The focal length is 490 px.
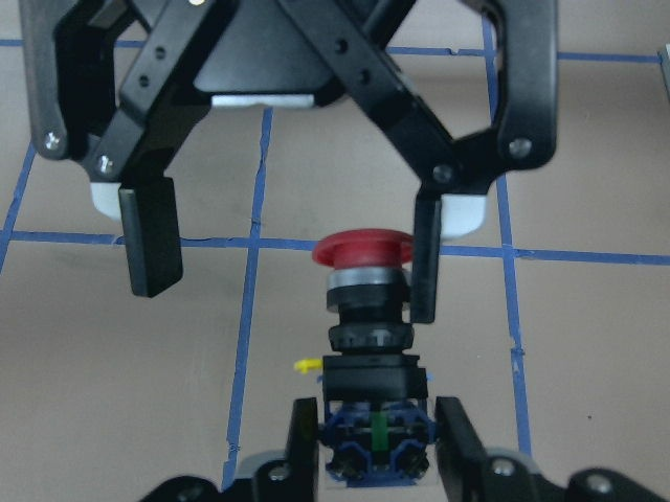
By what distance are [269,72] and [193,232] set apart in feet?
1.168

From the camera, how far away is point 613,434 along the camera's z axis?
398 mm

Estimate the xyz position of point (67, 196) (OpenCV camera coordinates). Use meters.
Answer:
(-0.267, -0.056, 0.478)

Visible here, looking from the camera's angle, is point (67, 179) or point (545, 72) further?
point (67, 179)

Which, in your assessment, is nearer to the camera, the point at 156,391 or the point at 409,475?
the point at 409,475

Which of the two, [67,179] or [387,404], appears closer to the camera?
[387,404]

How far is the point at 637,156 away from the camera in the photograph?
0.493m

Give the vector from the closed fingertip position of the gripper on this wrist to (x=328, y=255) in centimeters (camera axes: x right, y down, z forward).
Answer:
(-1.6, -5.7, 0.5)

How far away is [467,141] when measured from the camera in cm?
12.4

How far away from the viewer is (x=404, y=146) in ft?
0.412

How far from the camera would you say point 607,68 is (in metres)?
0.532

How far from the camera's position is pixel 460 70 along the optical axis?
0.532m

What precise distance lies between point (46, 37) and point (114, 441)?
35.2 cm

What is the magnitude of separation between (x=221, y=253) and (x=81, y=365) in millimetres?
153

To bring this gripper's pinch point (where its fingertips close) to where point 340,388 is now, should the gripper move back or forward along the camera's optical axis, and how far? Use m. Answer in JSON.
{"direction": "back", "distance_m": 0.019}

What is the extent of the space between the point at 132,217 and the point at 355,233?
71mm

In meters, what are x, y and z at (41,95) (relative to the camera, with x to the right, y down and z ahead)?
(-0.089, -0.047, 0.145)

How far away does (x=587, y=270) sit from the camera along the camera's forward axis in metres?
0.449

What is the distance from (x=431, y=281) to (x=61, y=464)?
1.286 ft

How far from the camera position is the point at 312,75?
127 millimetres

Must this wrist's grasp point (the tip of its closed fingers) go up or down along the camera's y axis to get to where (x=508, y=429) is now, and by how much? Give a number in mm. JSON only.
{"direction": "down", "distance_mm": 88}

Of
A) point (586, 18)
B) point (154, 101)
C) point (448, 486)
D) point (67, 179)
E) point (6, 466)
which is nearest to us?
point (448, 486)

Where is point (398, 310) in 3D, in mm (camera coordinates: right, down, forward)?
(19, 18, 150)

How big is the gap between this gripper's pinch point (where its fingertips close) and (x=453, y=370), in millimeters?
275

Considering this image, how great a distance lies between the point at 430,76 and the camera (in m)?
0.529

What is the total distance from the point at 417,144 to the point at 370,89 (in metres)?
0.018

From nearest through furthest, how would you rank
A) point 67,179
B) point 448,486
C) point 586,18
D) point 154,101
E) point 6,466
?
point 448,486
point 154,101
point 6,466
point 67,179
point 586,18
